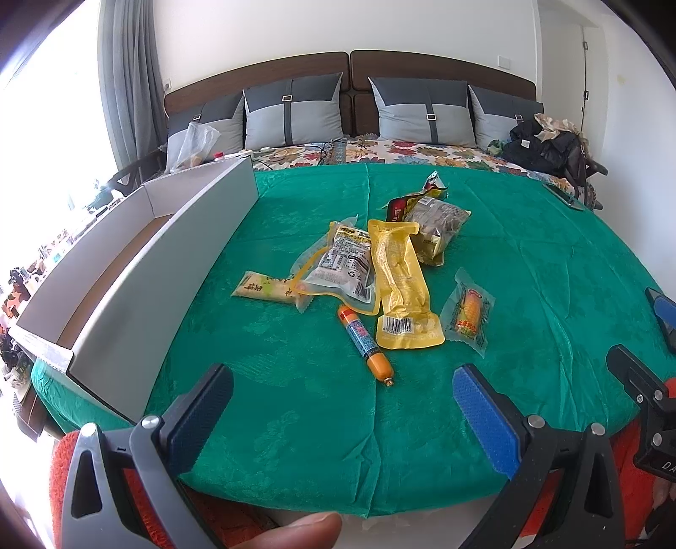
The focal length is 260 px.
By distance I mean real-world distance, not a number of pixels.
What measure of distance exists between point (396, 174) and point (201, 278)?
0.496m

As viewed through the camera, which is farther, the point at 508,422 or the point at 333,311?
the point at 333,311

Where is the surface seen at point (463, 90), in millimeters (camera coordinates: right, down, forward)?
(717, -1170, 1054)

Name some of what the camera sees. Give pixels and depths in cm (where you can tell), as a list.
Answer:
- clear corn pack [468,313]
- pale flat pack [264,287]: 28.5 cm
- white open box [140,261]: 19.4 cm
- long yellow pack [402,282]: 26.3 cm
- dark nut bag [437,221]: 29.8 cm
- orange sausage stick [366,346]: 22.1 cm

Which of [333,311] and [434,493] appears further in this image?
[333,311]

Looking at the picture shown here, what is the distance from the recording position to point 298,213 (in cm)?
44.6

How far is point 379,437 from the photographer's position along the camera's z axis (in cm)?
17.4

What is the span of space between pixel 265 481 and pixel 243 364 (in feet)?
0.372

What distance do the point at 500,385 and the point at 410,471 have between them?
0.368 ft

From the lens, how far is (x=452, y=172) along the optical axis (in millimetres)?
596

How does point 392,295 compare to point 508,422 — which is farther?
point 392,295

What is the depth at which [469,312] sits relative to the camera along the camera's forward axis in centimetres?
23.4

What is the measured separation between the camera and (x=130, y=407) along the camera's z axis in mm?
163

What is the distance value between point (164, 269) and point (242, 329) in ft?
0.362

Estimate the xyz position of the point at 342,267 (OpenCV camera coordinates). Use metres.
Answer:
(0.001, -0.026, 0.291)

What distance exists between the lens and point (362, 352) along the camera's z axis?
22.3 cm

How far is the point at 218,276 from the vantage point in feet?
1.085

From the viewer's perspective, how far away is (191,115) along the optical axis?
3.766 ft
